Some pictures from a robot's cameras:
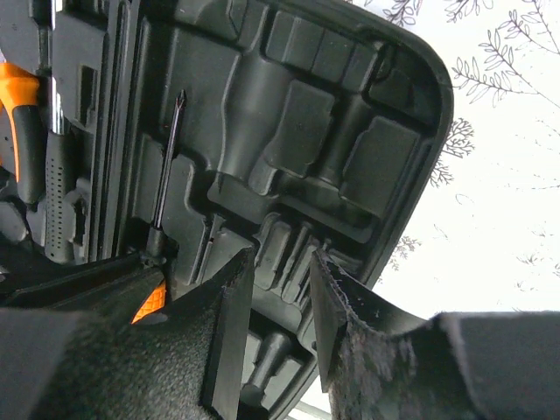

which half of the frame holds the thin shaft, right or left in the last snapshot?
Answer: left
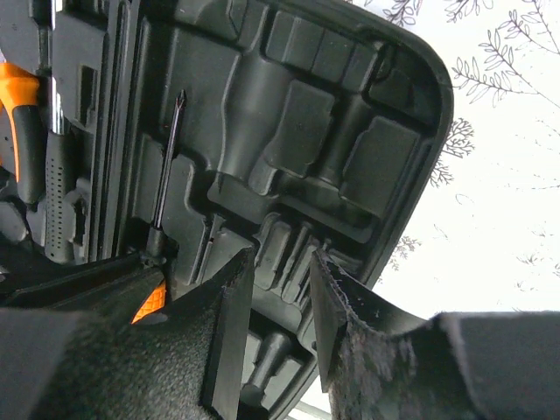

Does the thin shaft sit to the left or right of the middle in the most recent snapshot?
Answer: left
